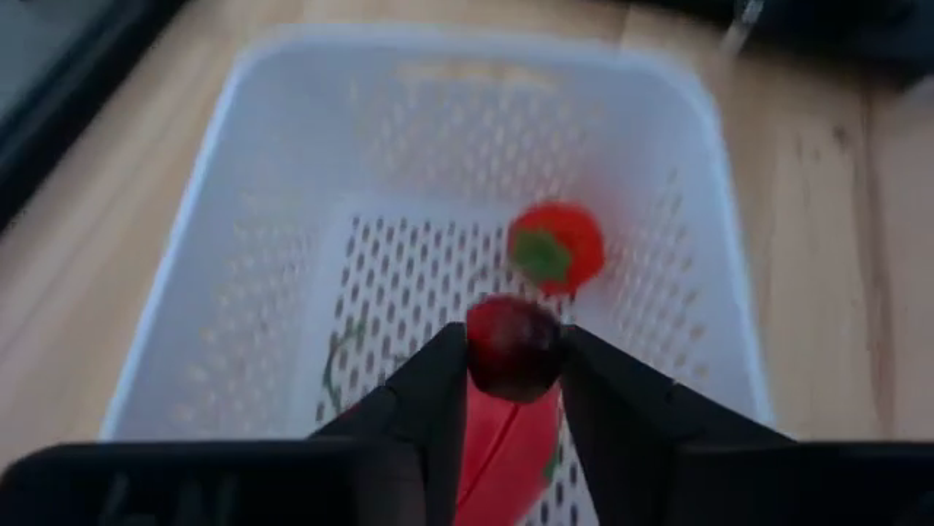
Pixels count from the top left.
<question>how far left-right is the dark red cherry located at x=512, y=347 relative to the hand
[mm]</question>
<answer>1 mm left.</answer>
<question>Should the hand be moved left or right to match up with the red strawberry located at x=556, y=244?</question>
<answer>Right.</answer>
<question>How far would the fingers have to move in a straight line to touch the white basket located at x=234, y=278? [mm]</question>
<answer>~96 mm.</answer>
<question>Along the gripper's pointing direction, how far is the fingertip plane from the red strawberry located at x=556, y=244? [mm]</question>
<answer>~82 mm.</answer>
